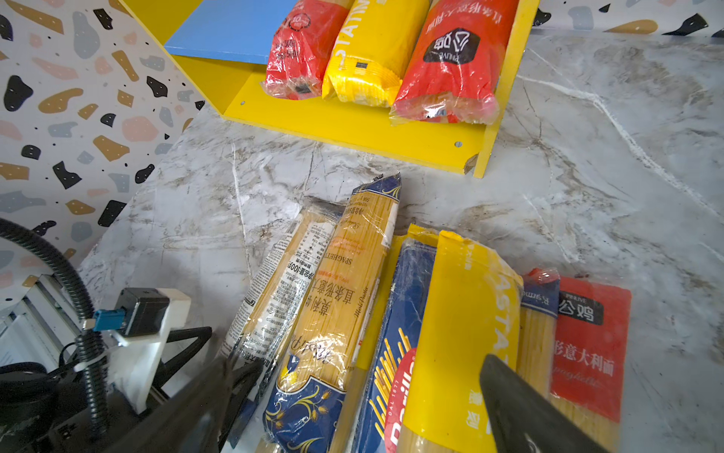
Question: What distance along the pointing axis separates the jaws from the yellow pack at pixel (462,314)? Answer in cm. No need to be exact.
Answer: 9 centimeters.

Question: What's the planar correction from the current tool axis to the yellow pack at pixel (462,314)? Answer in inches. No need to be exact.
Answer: 4 inches right and 3 inches down.

